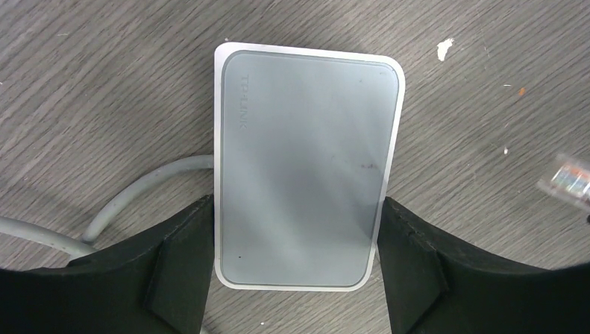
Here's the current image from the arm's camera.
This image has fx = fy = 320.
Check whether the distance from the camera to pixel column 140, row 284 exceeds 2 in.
yes
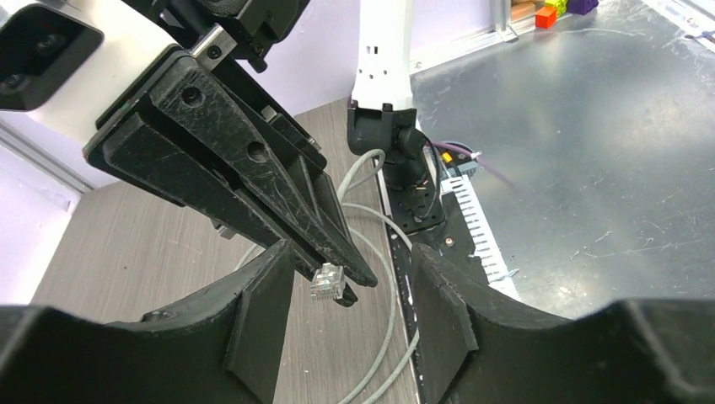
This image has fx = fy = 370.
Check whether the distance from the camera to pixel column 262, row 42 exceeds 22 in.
no
